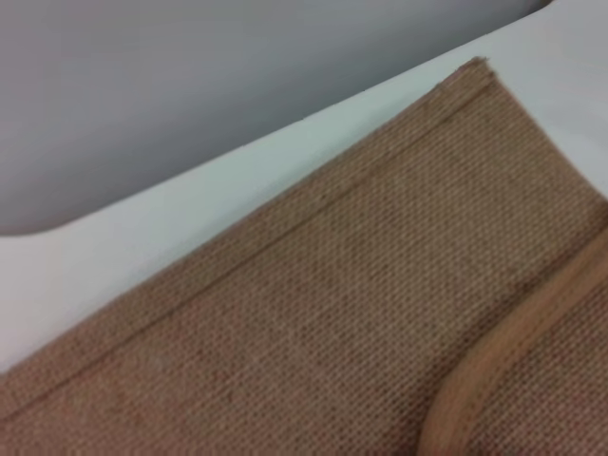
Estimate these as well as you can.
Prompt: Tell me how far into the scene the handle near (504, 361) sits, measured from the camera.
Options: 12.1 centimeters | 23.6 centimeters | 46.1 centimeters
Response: 23.6 centimeters

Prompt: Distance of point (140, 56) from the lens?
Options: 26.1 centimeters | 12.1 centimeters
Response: 26.1 centimeters

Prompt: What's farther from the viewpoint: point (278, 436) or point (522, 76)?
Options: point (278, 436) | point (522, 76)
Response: point (522, 76)

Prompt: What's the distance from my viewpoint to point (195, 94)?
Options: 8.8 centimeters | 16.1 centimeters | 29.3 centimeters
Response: 29.3 centimeters

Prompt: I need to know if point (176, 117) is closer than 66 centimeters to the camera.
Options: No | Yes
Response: Yes

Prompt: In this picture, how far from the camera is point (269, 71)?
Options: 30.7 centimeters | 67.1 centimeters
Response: 30.7 centimeters

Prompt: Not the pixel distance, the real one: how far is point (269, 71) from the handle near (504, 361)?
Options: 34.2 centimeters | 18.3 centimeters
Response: 18.3 centimeters

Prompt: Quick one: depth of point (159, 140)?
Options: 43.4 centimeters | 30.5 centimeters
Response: 30.5 centimeters

